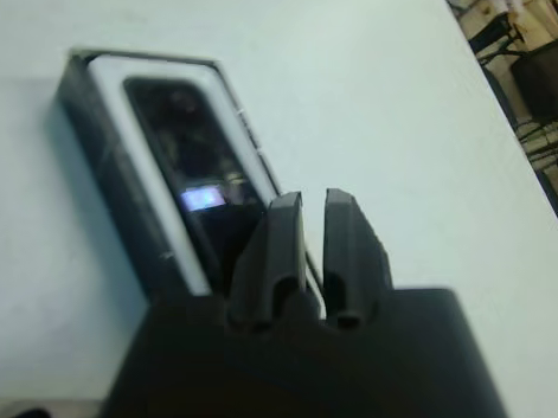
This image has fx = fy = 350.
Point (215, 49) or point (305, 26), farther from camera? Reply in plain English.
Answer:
Measured from the camera, the farther of point (215, 49) and point (305, 26) is point (305, 26).
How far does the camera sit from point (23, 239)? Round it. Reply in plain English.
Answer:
From the look of it, point (23, 239) is 9 cm from the camera.
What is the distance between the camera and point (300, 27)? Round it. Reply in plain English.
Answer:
Point (300, 27) sits 23 cm from the camera.
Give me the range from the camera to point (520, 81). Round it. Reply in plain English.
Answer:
Point (520, 81) lies at roughly 193 cm from the camera.
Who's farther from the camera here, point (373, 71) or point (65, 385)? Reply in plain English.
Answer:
In terms of distance to the camera, between point (373, 71) and point (65, 385) the larger belongs to point (373, 71).
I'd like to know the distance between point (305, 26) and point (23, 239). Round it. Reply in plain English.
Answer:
The actual distance between point (305, 26) and point (23, 239) is close to 21 cm.
